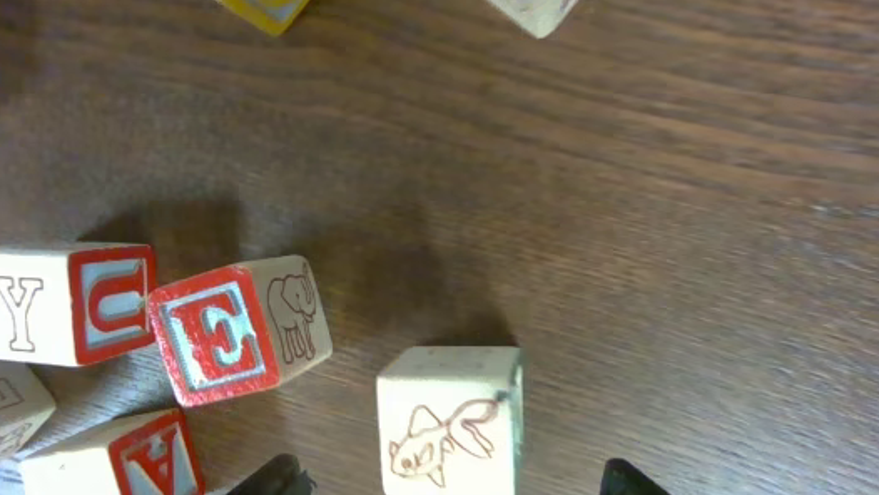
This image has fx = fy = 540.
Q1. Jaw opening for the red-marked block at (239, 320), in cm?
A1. 4.1

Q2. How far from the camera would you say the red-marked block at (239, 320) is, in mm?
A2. 126

